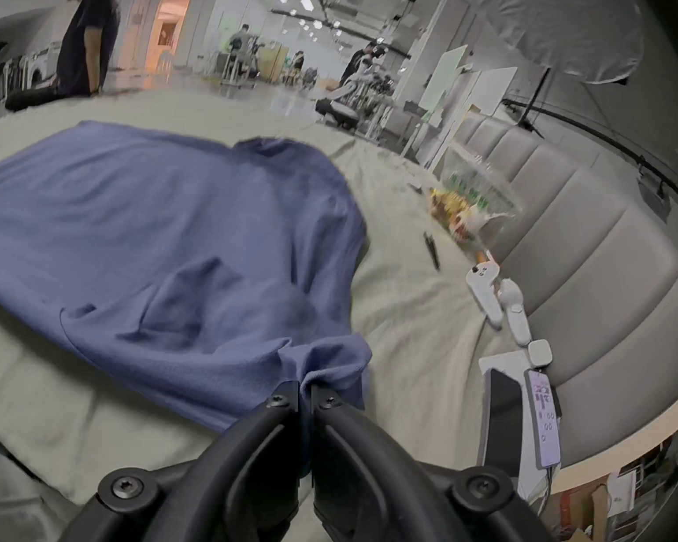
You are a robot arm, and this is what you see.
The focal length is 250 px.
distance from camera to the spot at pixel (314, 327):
211 millimetres
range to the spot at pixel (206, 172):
335 millimetres
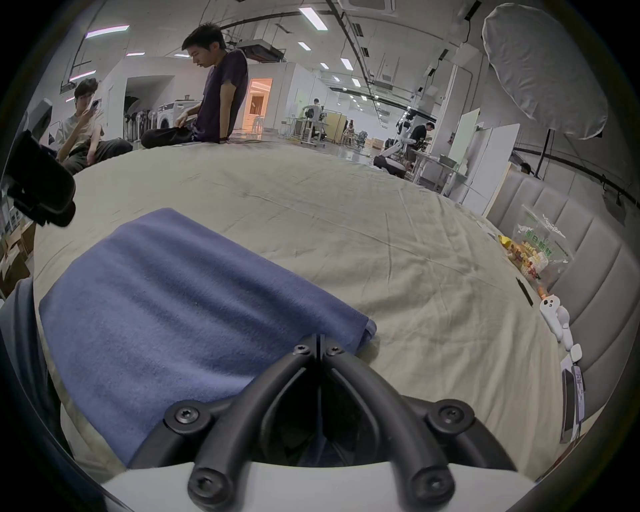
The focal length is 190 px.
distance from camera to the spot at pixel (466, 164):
2565 millimetres
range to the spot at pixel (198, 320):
109 millimetres
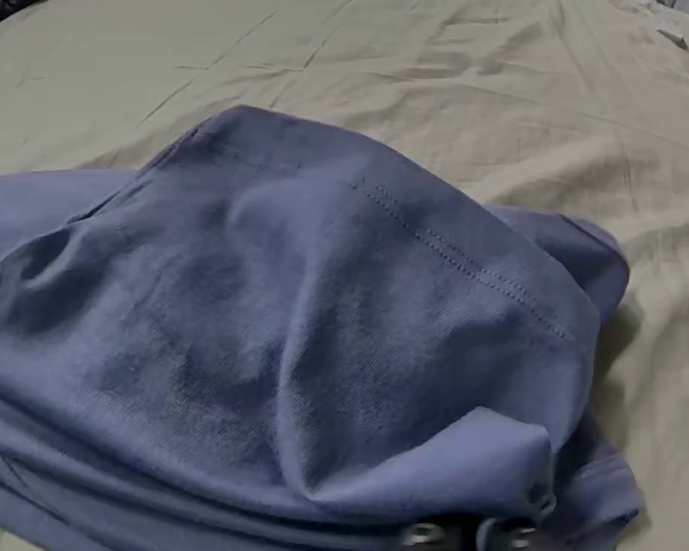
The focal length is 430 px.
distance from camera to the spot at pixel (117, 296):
144 millimetres
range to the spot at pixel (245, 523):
106 millimetres
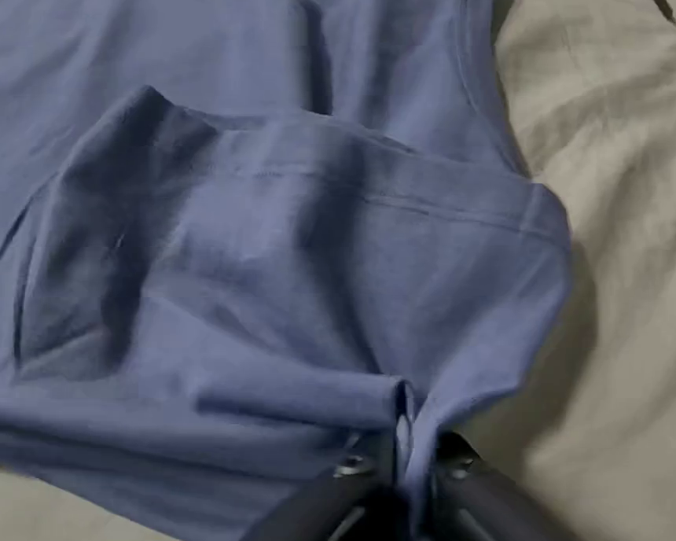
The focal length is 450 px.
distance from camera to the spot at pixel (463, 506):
74 millimetres
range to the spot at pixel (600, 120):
177 millimetres
